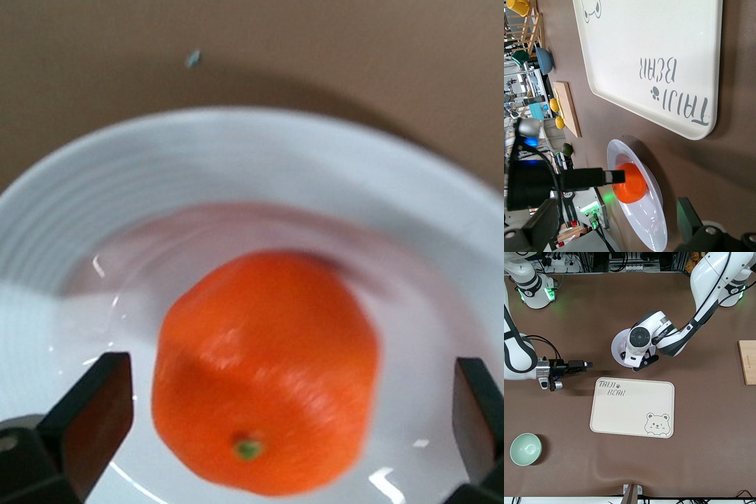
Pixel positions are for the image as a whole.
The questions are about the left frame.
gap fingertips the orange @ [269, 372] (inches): 0.9
